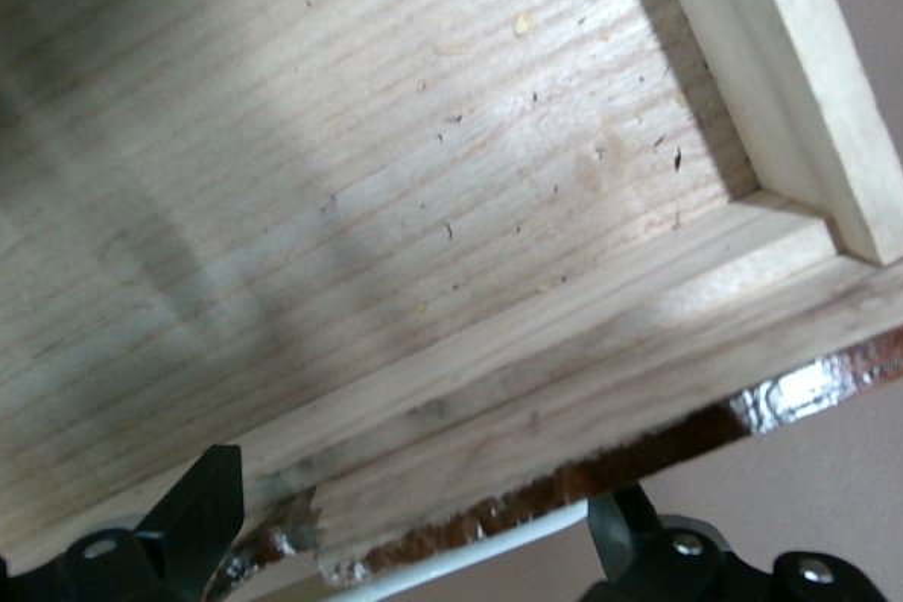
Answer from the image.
How should the TCP move vertically in its camera image, up or down, to point straight at the drawer located at (389, 177)? Answer in a sentence. In image space, the end effector points at the drawer located at (389, 177) after moving up.
How far laterally do the gripper fingers have to travel to be aligned with the drawer located at (389, 177)? (Unit: metres) Answer in a sentence. To line the gripper up with the drawer located at (389, 177), it needs to move 0.009 meters left.
What is the depth gap between the gripper fingertips and the drawer located at (389, 177), along the approach direction only? (Unit: metres) Answer in a sentence. The approach-axis offset between the TCP and the drawer located at (389, 177) is 0.018 meters.
